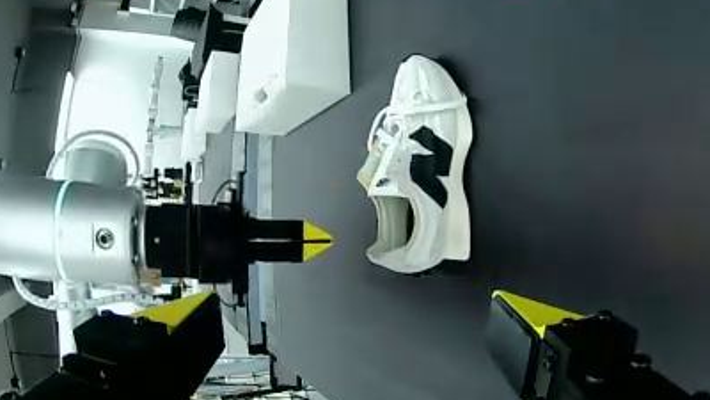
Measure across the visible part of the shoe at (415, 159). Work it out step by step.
True span ≈ 27.9 cm
Endpoints: (412, 273), (419, 56)
Span in pixels = √((419 − 412)² + (273 − 56)²) = 217 px
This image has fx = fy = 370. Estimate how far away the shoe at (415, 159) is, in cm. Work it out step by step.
Depth = focal length × true span ÷ span in pixels = 370 × 27.9 ÷ 217 = 47.6 cm
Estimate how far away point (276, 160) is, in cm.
108.7
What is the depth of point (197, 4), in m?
4.53
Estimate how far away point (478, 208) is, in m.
0.44
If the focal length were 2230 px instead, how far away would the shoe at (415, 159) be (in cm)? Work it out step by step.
Depth = focal length × true span ÷ span in pixels = 2230 × 27.9 ÷ 217 = 286.7 cm
